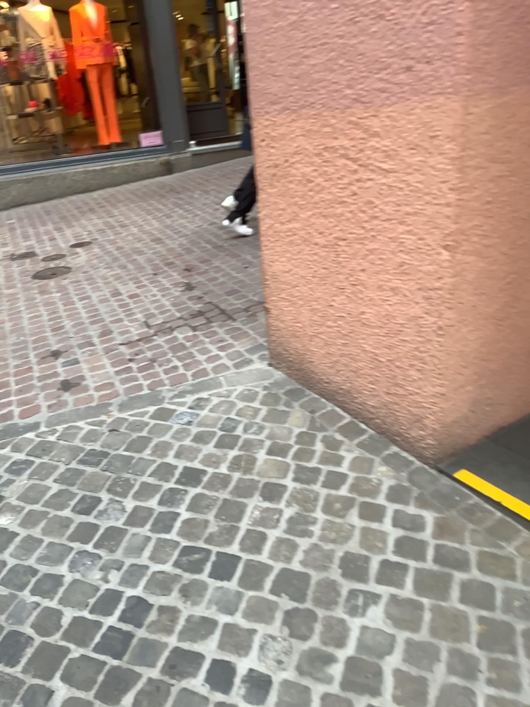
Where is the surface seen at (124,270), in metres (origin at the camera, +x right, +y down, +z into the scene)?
(-1.02, -0.55, 4.28)

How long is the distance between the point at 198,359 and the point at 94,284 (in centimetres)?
161

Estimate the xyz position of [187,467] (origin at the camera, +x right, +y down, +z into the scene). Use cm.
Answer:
(-28, 44, 213)

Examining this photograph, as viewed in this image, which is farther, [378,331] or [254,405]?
[254,405]

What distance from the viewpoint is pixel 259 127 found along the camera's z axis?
2219 millimetres

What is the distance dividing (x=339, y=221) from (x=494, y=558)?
3.80 ft

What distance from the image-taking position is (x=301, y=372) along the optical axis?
2498mm

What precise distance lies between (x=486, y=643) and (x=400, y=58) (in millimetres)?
1542

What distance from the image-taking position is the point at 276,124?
213cm

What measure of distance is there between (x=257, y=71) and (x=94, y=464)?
1575mm

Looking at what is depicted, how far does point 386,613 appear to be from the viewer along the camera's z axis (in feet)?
5.08

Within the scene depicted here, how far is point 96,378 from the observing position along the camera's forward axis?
2779mm

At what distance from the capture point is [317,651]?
4.83ft

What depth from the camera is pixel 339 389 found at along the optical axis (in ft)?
7.56

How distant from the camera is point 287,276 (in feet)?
7.75

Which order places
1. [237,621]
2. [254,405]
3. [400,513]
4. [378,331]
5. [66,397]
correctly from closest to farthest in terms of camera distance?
1. [237,621]
2. [400,513]
3. [378,331]
4. [254,405]
5. [66,397]

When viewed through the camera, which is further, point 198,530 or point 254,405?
point 254,405

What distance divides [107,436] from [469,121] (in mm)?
1711

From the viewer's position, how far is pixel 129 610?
5.35ft

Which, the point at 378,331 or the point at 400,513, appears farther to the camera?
the point at 378,331

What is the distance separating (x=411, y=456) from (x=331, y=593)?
63cm

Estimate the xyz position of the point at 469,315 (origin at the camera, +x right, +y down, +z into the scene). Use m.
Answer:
(0.64, -0.10, 1.82)

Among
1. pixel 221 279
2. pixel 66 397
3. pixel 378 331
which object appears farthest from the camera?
pixel 221 279
